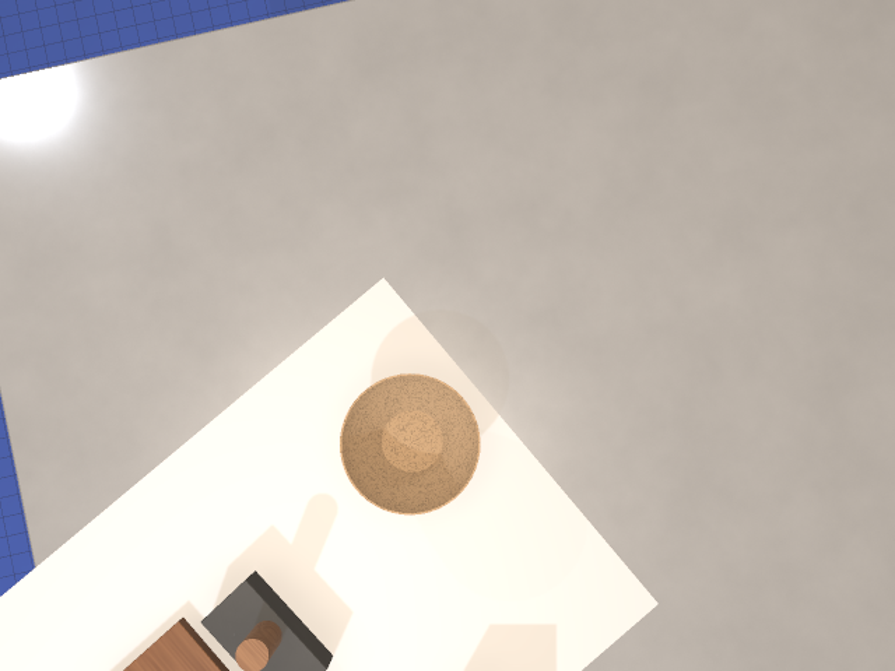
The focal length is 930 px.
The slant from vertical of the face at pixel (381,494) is 31 deg.
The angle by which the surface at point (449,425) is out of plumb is 40 deg.
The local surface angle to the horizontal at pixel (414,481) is 50 deg.
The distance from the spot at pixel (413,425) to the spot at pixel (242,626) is 200 mm.
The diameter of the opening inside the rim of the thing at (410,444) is 104 mm.
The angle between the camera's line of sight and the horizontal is 86 deg.
